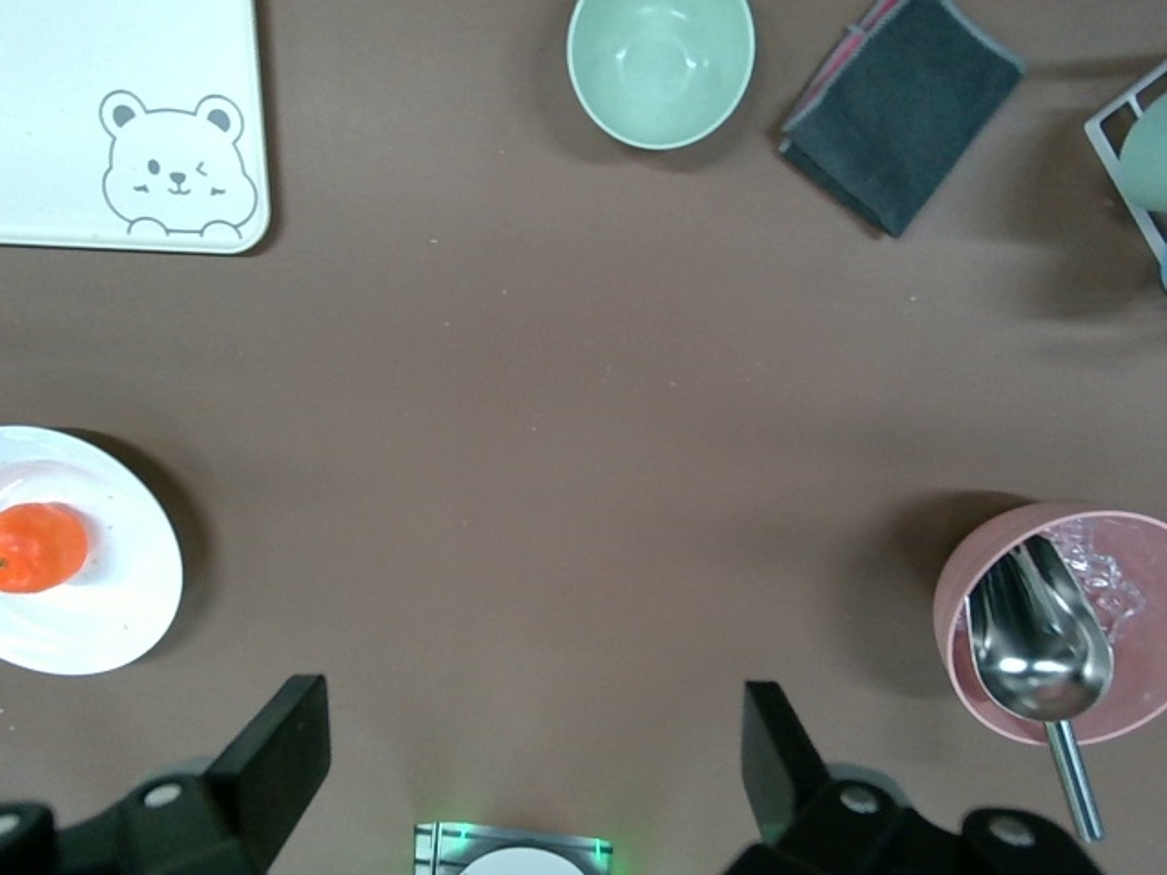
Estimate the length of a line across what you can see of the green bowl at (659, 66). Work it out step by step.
Actual span ≈ 12.0 cm
Opposite edges: (569, 75), (752, 75)
Span in the image = 752 - 569 = 183 px
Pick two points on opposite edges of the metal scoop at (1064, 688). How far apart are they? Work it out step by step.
Actual span ≈ 8.3 cm
Opposite edges: (1013, 716), (1113, 662)
Span in the image = √((1113 - 1013)² + (716 - 662)²) = 114 px
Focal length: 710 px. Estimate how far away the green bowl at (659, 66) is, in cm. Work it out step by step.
Depth = focal length · actual span / span in the image = 710 · 12.0 / 183 = 46.6 cm
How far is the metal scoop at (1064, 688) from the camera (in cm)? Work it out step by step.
Depth = focal length · actual span / span in the image = 710 · 8.3 / 114 = 51.7 cm
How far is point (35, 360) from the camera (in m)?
0.568
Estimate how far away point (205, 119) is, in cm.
51.4
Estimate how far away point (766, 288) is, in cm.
54.5
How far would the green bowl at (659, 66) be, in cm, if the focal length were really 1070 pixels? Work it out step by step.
Depth = focal length · actual span / span in the image = 1070 · 12.0 / 183 = 70.2 cm
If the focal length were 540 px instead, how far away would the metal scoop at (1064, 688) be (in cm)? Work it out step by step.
Depth = focal length · actual span / span in the image = 540 · 8.3 / 114 = 39.3 cm
